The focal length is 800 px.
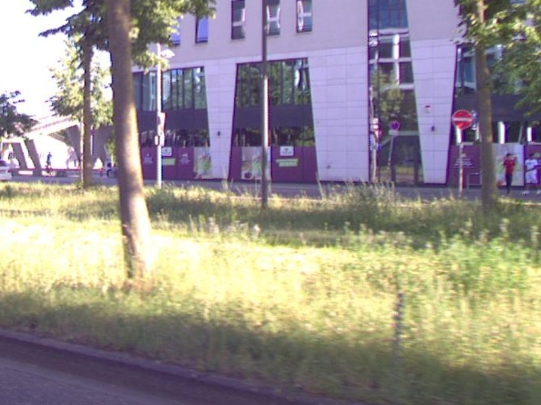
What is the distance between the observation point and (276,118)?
46.4m

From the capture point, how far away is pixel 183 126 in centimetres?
4919

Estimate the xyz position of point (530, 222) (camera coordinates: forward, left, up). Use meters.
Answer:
(15.05, -4.21, -0.26)

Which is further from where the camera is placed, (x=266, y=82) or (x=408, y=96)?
(x=266, y=82)

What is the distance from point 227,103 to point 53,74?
46.6 ft

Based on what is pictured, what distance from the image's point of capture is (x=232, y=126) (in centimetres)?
4763

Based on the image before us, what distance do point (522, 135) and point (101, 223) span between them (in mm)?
30026

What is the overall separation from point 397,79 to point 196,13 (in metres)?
26.5

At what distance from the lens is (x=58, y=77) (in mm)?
35349

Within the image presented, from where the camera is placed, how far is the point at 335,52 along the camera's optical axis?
44500mm

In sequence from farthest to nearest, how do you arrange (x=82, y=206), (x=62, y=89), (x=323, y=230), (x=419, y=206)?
(x=62, y=89)
(x=82, y=206)
(x=419, y=206)
(x=323, y=230)

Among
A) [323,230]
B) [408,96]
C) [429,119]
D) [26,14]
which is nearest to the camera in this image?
[323,230]

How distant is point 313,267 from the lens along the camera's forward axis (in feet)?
32.5

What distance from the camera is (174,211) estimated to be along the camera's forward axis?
17.2 meters

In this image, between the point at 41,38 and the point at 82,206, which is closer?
the point at 82,206

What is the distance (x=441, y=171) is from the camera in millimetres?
42411

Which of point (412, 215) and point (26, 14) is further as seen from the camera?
point (26, 14)

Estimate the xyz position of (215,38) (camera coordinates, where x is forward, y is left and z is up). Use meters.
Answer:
(47.79, 3.15, 9.46)

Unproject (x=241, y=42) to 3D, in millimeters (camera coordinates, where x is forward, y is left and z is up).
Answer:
(47052, 1641, 9013)

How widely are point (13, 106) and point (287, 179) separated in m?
27.5

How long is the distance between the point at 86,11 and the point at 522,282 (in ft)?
52.9

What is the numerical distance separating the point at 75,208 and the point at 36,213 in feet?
3.62

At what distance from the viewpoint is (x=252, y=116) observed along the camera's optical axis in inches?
1859
